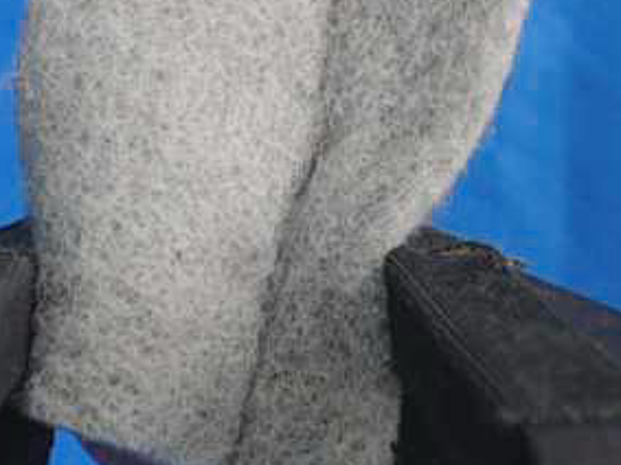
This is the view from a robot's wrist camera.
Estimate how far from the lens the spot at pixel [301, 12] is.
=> 121 mm.
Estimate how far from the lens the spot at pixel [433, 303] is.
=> 120 mm.
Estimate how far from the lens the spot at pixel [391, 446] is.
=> 137 mm.
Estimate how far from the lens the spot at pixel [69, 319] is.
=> 118 mm.
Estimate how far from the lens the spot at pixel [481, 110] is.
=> 119 mm.
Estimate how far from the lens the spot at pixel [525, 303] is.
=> 118 mm.
